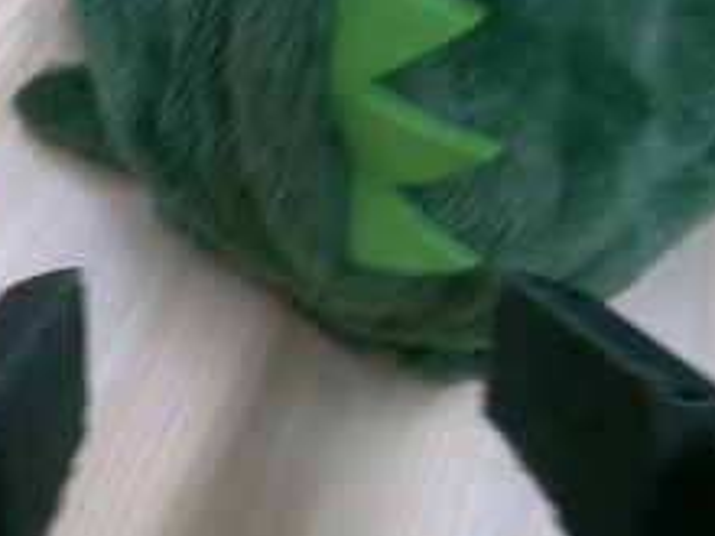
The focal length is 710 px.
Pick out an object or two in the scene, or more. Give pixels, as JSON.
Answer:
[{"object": "plush toy", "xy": [511, 34]}]

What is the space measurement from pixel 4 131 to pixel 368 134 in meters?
0.11

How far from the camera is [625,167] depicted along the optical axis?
0.412ft

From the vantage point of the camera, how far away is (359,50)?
9.6 centimetres

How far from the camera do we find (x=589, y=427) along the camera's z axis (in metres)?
0.08

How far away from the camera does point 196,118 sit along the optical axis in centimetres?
13.2

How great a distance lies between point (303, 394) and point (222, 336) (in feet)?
0.07

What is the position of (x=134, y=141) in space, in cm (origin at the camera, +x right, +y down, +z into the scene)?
(-4.3, -2.5, 13.2)

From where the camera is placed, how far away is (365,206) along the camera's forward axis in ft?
0.37

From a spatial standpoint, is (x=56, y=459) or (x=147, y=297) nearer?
(x=56, y=459)

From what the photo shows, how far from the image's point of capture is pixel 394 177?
0.11 meters

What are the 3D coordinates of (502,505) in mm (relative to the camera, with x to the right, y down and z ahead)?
(30, 50, 156)

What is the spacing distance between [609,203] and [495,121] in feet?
0.10

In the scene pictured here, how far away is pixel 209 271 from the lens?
0.538 feet

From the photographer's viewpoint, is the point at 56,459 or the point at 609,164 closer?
the point at 56,459

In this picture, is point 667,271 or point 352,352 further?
point 667,271

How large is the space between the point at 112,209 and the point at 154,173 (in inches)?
1.49

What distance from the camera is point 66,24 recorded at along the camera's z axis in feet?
0.61
